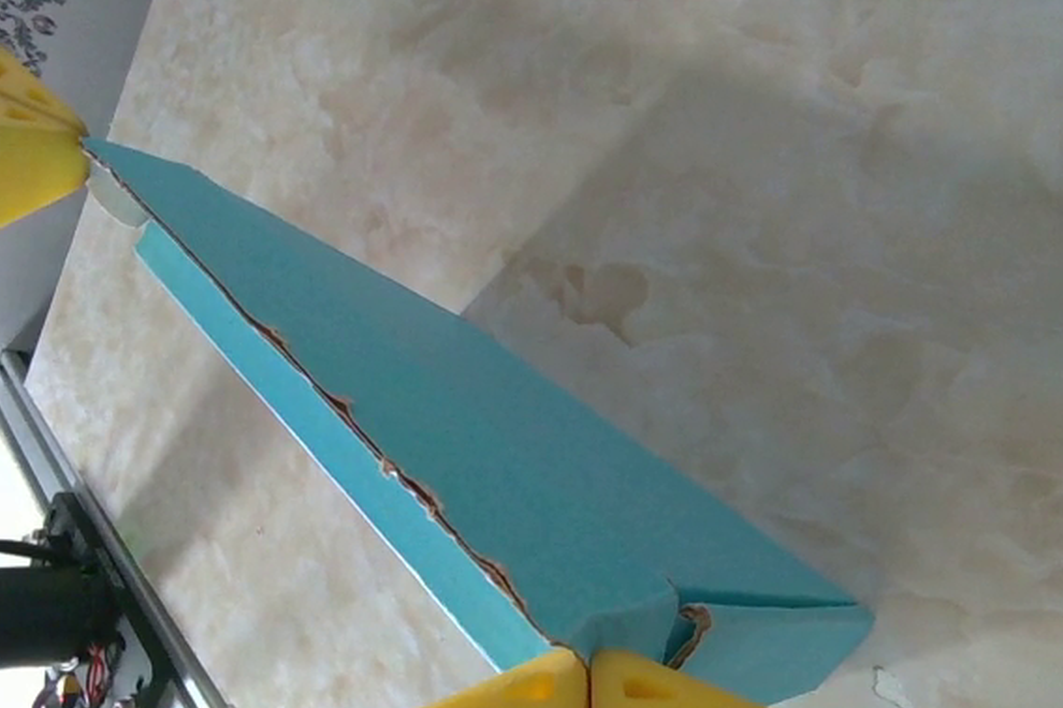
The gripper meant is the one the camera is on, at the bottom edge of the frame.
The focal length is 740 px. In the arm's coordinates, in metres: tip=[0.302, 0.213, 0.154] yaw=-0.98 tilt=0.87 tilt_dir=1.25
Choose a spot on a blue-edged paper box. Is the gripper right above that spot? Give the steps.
Blue-edged paper box: pixel (549, 532)
Where the gripper would land: (742, 651)
Gap right in the image ~ -0.015 m
Gap up in the image ~ 0.021 m
Image right, in the arm's axes = (cos(yaw), sin(yaw)) = (cos(-0.98), sin(-0.98)) = (0.557, -0.830)
Image up, in the arm's axes = (-sin(yaw), cos(yaw)) = (0.830, 0.557)
Move = gap right * image right + gap up * image up = -0.015 * (0.557, -0.830) + 0.021 * (0.830, 0.557) = (0.009, 0.024) m
Target = tip + move = (0.302, 0.213) + (0.009, 0.024) = (0.311, 0.237) m
Length of the move = sqrt(0.009**2 + 0.024**2) = 0.026 m
Lined up (within 0.02 m)? 0.026 >= 0.02, so no
